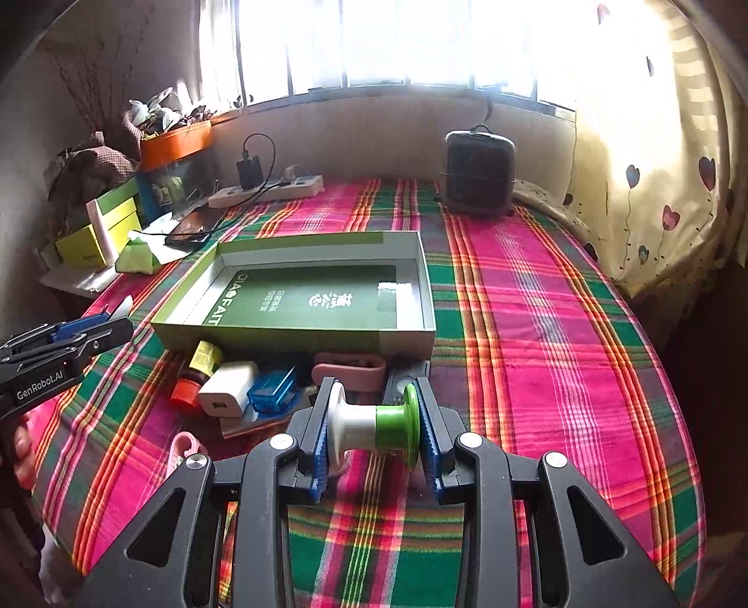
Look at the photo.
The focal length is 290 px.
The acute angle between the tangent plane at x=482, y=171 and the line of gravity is 7 deg.
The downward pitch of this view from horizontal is 40 deg.
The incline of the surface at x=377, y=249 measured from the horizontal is 86 deg.
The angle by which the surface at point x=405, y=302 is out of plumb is 89 deg.
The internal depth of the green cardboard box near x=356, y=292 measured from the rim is 3.3 cm.
